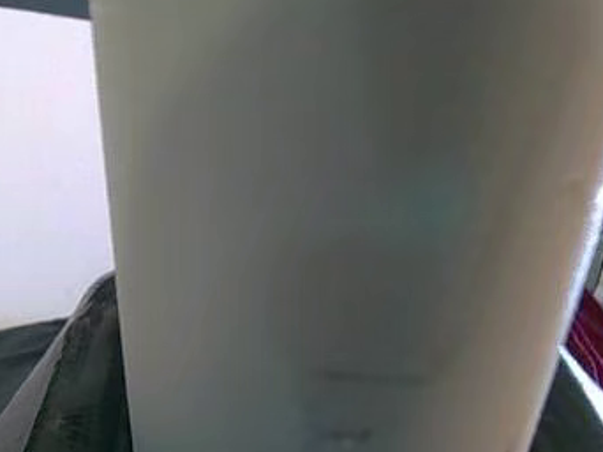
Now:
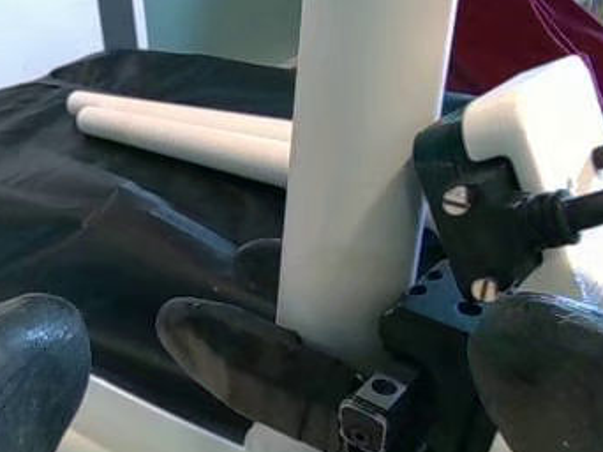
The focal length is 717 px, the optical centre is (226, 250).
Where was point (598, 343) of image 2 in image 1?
on the gripper
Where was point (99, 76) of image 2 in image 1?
hidden
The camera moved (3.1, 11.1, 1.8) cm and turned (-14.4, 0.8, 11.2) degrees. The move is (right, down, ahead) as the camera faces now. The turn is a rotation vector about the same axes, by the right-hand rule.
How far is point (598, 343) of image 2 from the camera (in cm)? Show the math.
In image 1: it moves with the camera, so can't triangulate
Depth by eye ~ 7.8 cm
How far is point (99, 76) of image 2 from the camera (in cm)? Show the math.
In image 1: hidden, so can't triangulate
Depth by eye ~ 86.7 cm
